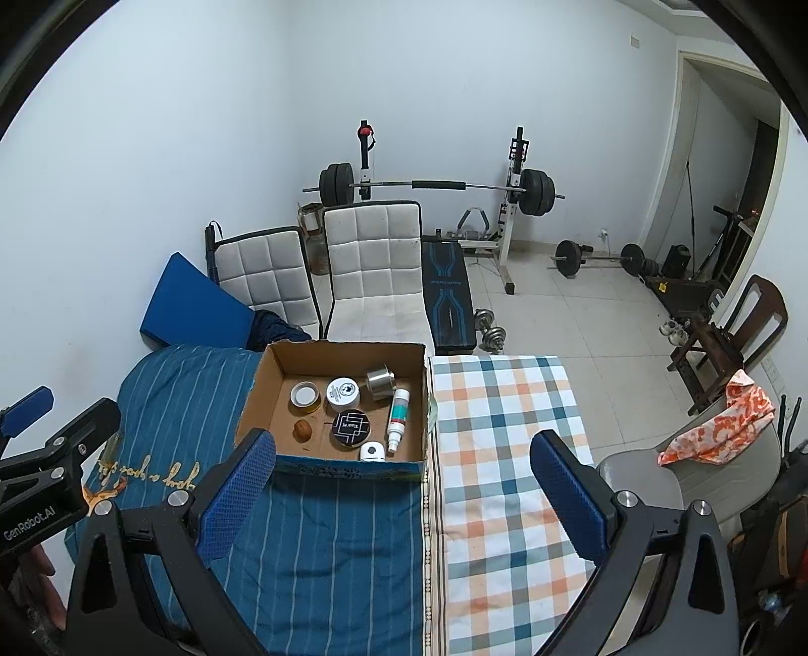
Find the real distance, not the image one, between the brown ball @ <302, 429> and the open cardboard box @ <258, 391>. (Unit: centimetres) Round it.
around 12 cm
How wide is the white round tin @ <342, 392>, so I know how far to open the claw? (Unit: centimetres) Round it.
around 7 cm
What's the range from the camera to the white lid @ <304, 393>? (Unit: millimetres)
around 633 mm
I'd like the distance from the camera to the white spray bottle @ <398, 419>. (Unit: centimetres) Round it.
around 58 cm
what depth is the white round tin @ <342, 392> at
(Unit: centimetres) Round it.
around 62 cm
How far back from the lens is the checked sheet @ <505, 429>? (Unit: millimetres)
around 595 mm
